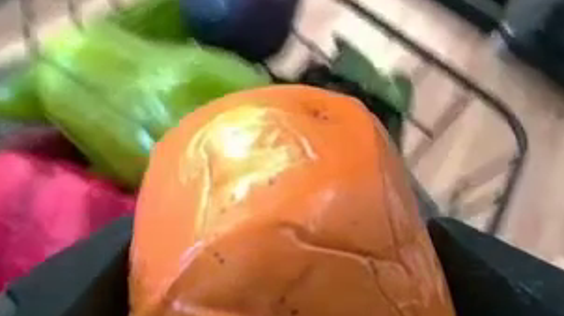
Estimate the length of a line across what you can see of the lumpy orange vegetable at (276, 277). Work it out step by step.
Real size ≈ 4.2 cm
Edges: (129, 277), (445, 277)
Size in pixels = 445 - 129 = 316 px
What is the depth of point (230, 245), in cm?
7.4
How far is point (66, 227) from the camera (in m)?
0.174
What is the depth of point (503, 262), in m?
0.086
